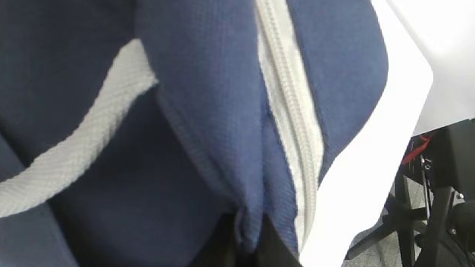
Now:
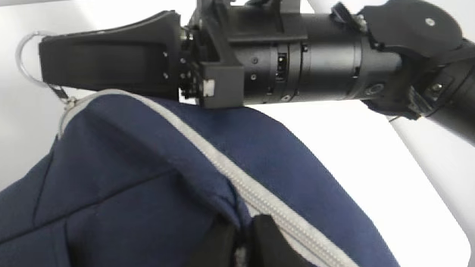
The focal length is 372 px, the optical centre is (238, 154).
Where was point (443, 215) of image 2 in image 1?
[409, 45]
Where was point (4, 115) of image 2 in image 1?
out of view
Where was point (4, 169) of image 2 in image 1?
out of view
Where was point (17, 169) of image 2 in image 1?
out of view
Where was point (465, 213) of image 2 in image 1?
[431, 41]
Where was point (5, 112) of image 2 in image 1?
out of view
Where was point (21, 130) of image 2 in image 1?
out of view
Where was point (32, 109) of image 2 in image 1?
out of view
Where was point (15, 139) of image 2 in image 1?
out of view
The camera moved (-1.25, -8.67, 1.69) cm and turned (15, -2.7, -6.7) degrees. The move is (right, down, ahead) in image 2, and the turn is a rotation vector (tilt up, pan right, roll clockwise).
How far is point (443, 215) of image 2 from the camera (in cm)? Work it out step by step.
In image 1: (409, 45)
Lens distortion: small
Corrected for the turn = (409, 45) rotated by (-15, 2.7, 6.7) degrees = (430, 165)
Disparity in y = 165 - 215 = -50 px
Pixels from centre = 165 - 154 = 11 px
Depth = (focal length · move down - pixels from centre · move ahead) / disparity = (372 · (-8.67) - 11 · 1.69) / (-50) = (-3225.24 - 18.59) / (-50) = -3243.83 / (-50) = 64.9 cm
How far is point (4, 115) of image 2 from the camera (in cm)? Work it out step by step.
In image 1: out of view, so can't triangulate
Depth ≈ 31.1 cm
